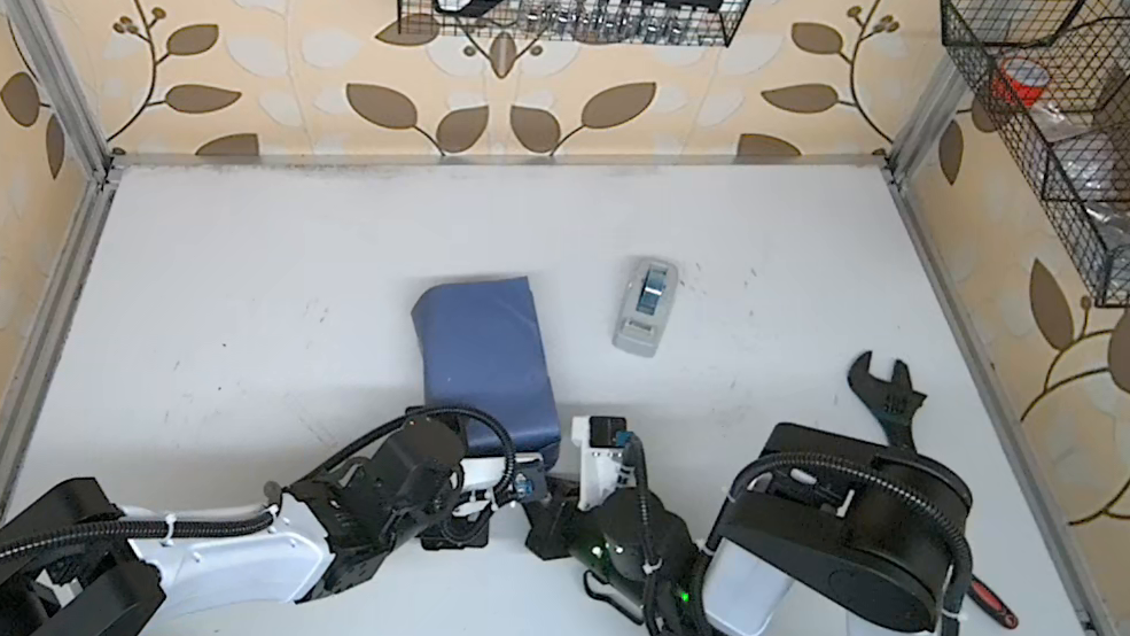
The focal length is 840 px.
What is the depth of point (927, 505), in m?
0.509
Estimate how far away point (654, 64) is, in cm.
113.3
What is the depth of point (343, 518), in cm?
65.9
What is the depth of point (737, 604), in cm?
65.0
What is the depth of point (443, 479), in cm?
68.7
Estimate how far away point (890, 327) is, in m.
1.047
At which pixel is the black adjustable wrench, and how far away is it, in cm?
(893, 403), 96.7 cm
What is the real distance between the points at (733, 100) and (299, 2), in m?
0.607
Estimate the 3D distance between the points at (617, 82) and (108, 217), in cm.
73.3
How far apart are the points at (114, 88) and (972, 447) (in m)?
1.170
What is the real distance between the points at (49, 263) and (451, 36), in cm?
63.7
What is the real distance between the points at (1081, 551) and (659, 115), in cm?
70.8
